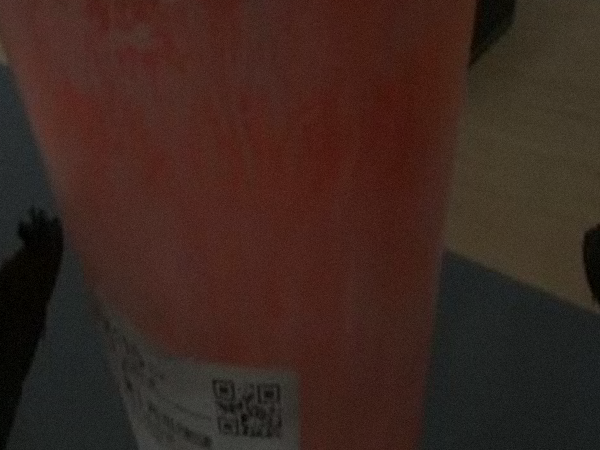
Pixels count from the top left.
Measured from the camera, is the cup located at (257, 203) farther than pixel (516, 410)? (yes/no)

no

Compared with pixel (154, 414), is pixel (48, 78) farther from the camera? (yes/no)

no

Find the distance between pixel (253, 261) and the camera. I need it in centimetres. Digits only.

8.4

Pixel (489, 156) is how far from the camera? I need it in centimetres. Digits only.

34.9

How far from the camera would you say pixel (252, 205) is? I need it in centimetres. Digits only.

8.0

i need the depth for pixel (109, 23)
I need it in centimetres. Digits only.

6.9

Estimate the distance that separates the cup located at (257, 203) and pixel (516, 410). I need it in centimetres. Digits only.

19.1

